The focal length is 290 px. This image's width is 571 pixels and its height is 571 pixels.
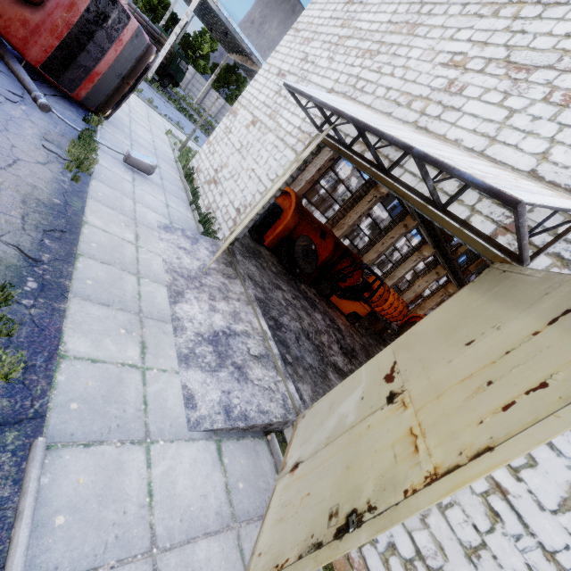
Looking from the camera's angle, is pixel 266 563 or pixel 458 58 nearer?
pixel 266 563

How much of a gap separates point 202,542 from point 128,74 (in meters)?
12.2

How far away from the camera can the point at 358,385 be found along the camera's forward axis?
13.3 feet

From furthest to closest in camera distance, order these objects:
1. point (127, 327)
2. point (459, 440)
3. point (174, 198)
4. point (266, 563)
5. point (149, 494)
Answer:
1. point (174, 198)
2. point (127, 327)
3. point (149, 494)
4. point (266, 563)
5. point (459, 440)

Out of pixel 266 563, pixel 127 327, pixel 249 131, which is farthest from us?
pixel 249 131

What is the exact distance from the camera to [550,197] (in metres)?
3.07

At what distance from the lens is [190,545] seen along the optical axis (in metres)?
2.85

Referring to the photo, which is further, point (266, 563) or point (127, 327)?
point (127, 327)

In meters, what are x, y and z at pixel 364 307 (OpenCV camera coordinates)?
(3.47, 0.96, 12.55)

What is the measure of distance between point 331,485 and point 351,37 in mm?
10594

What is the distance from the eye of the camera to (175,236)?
7234 millimetres

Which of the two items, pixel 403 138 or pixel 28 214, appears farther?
pixel 28 214

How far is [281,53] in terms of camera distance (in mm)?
10805

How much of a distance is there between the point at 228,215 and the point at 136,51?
5.68 meters

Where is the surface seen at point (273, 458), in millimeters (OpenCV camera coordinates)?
(-187, 2686, 4441)

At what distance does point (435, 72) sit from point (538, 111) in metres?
2.37

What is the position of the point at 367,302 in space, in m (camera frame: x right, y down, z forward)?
(3.57, 0.72, 12.48)

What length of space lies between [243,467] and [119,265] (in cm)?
388

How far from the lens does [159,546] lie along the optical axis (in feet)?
8.75

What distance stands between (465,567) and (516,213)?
3764 millimetres

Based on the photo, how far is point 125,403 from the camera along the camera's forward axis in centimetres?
339

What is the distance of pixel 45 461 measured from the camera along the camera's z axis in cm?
251

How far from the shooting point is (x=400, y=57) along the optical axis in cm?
657
